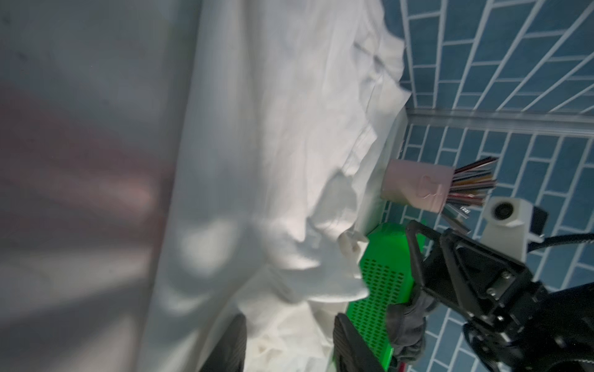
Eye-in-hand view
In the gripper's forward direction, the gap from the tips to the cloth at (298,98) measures 0.046 m.
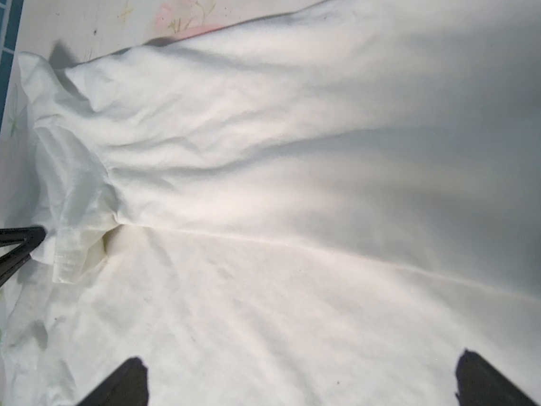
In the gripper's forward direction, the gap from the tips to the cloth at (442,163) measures 0.071 m.
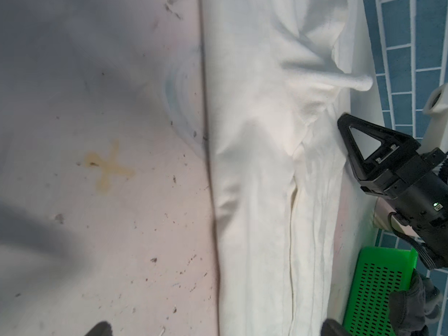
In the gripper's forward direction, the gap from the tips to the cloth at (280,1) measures 0.145 m.
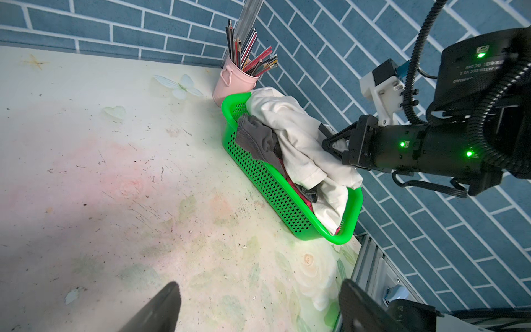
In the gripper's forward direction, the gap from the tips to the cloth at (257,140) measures 0.272 m.
